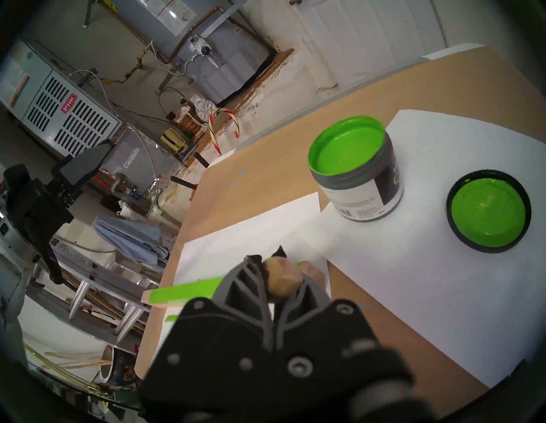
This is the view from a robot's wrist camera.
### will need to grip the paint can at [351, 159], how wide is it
6.4 cm

